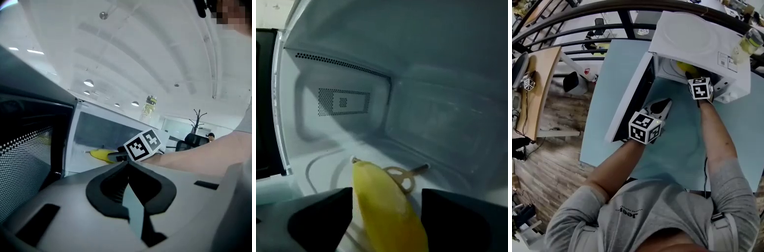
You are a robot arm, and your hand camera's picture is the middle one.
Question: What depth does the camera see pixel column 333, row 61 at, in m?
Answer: 0.175 meters

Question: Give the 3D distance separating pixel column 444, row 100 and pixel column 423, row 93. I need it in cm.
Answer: 5.4 centimeters

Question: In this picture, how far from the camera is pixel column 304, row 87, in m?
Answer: 0.158 meters

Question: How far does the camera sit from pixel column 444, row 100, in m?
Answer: 0.236 meters

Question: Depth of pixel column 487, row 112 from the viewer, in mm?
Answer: 176 millimeters

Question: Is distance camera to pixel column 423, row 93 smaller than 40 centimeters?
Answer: yes

